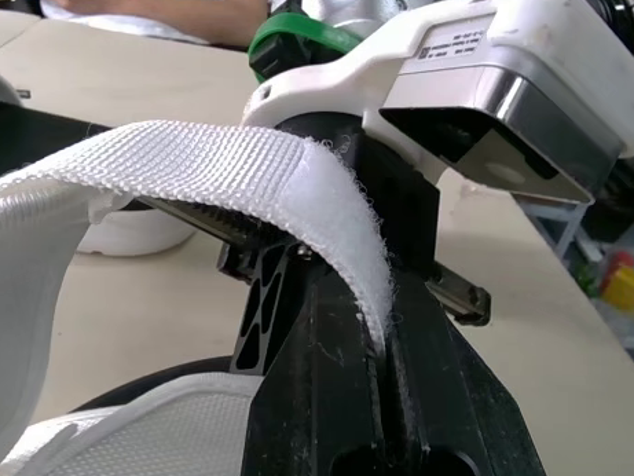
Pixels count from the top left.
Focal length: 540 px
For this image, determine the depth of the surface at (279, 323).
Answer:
11.8 centimeters
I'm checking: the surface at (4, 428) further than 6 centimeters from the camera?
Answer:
Yes
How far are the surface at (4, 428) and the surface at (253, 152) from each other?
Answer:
7.9 centimeters
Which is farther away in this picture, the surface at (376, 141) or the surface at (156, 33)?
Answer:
The surface at (156, 33)
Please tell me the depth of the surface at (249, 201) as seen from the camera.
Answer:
7.4 centimeters
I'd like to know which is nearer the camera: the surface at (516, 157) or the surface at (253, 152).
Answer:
The surface at (253, 152)
